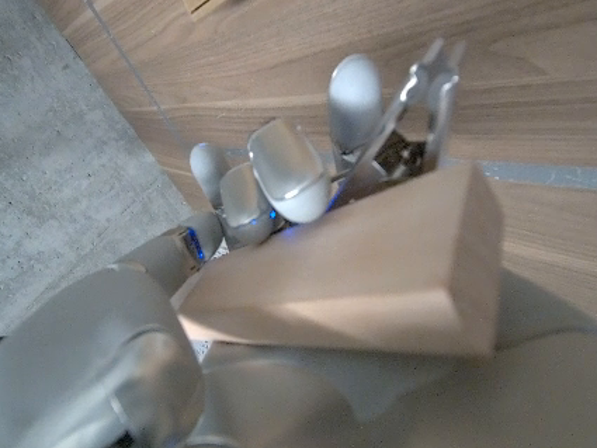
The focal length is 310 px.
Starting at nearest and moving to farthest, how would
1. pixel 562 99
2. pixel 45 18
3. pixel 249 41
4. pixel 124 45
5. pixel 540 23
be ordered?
1. pixel 540 23
2. pixel 562 99
3. pixel 249 41
4. pixel 124 45
5. pixel 45 18

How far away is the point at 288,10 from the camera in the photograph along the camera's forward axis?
0.30m

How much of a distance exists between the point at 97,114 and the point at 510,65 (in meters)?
0.81

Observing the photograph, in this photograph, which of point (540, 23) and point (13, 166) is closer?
point (540, 23)

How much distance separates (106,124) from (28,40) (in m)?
0.20

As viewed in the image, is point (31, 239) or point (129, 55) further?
point (31, 239)

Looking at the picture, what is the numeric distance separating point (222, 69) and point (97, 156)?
0.51 metres

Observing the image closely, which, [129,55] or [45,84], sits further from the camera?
[45,84]

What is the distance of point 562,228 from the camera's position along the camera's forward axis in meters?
0.30

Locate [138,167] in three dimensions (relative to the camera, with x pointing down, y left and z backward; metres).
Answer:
(-0.142, 0.439, -0.807)

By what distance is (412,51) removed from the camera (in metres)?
0.26

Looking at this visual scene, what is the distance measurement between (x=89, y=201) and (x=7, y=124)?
8.49 inches

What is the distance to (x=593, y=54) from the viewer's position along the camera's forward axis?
0.686 ft

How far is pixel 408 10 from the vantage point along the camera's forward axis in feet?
0.80

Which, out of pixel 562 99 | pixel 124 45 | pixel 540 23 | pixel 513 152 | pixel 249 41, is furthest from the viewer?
pixel 124 45

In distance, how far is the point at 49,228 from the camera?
0.67 m

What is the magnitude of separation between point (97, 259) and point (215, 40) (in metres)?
0.65

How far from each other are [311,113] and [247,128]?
5.42 inches

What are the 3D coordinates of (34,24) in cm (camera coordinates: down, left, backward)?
(-38.3, 55.1, -59.1)

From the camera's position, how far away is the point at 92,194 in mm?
730

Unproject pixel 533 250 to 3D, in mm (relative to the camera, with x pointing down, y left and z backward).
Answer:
(24, -228, -337)

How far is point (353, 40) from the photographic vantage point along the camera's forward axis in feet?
0.93

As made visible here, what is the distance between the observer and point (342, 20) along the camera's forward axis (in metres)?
0.28
